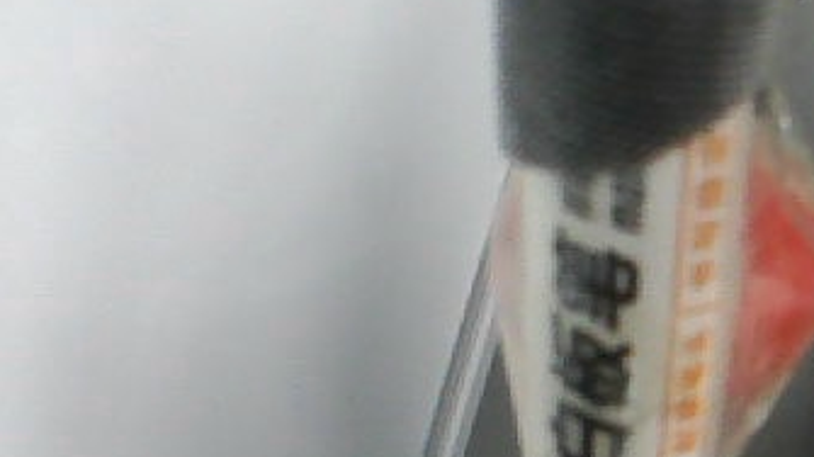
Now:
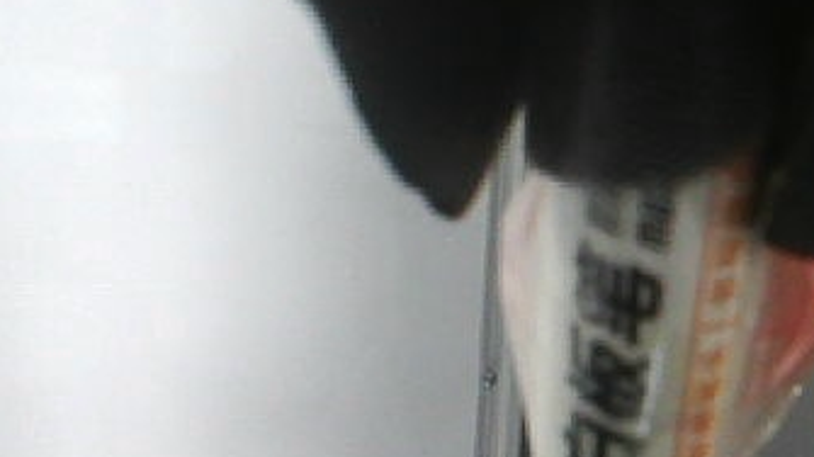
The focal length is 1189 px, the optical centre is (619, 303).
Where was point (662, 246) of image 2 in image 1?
moved
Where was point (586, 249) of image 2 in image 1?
moved
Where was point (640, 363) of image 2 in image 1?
moved
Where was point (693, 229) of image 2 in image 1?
moved
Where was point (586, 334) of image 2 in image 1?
moved
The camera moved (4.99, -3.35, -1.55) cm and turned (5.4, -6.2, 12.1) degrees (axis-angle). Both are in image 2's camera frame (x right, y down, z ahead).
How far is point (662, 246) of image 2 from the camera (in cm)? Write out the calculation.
In image 1: it moved, so can't triangulate
Depth by eye ≈ 7.5 cm
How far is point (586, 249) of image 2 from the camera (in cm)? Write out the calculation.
In image 1: it moved, so can't triangulate
Depth by eye ≈ 7.7 cm
